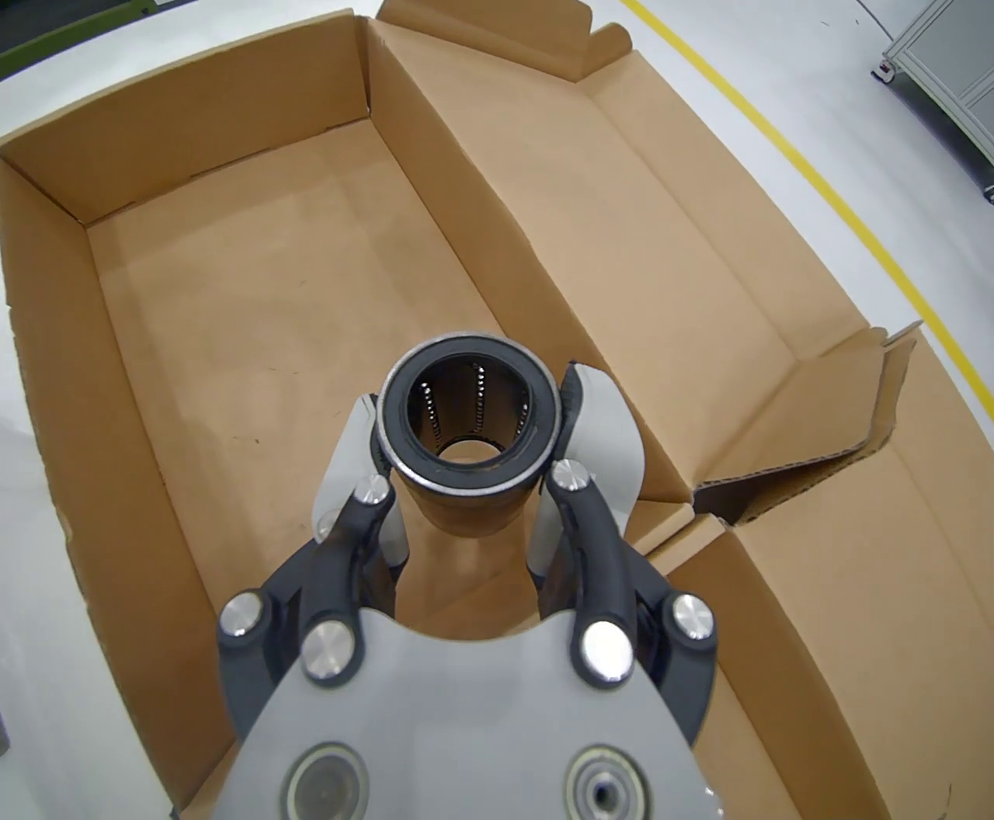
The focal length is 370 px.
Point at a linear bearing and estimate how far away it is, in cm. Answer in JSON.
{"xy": [467, 505], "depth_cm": 10.1}
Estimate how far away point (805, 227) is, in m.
1.144
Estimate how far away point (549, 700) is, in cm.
5.2
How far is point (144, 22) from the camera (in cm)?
28.0
